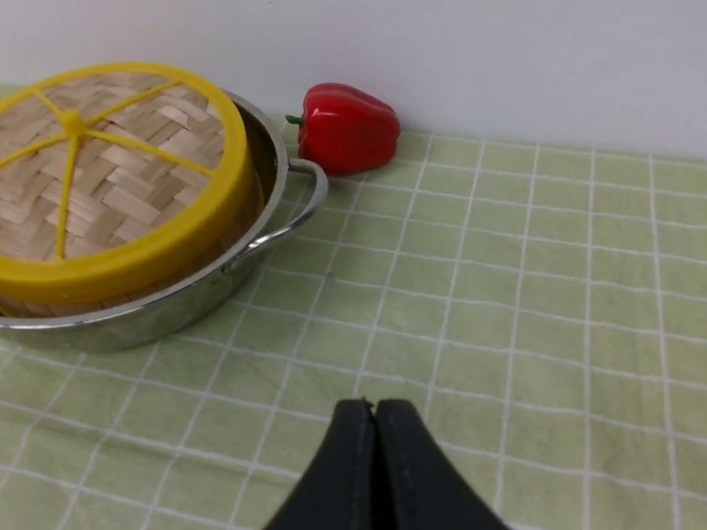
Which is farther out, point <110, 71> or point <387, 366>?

point <110, 71>

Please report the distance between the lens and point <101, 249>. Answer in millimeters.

415

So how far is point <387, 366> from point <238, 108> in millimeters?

250

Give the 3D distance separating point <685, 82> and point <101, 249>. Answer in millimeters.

461

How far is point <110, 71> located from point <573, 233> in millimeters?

388

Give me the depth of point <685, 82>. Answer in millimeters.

543

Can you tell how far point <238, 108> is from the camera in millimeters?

547

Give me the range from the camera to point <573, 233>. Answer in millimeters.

527

